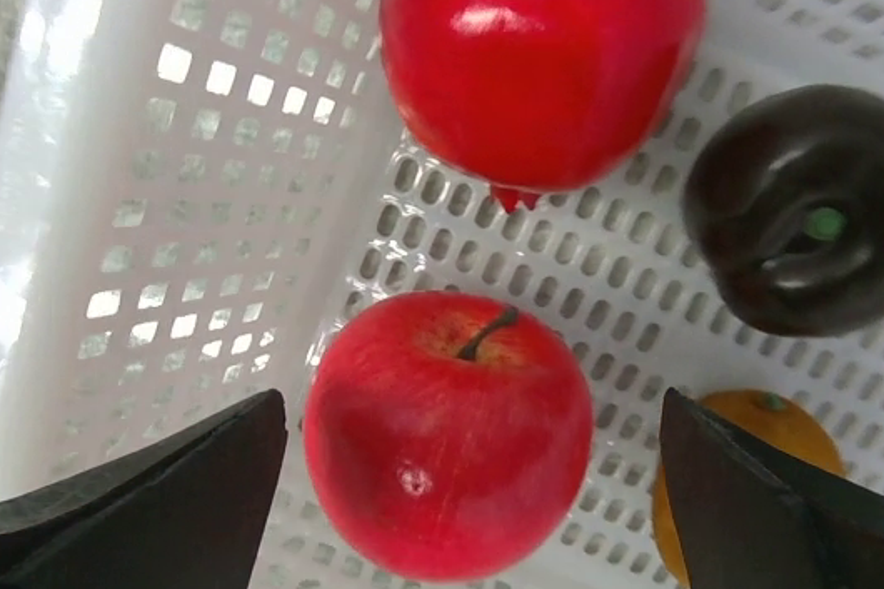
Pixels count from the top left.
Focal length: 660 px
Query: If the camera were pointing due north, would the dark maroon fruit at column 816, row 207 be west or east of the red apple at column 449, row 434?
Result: east
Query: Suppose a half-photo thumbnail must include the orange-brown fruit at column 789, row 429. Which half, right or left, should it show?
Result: right
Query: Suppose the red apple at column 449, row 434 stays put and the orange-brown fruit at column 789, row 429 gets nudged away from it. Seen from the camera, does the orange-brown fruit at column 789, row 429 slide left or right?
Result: right
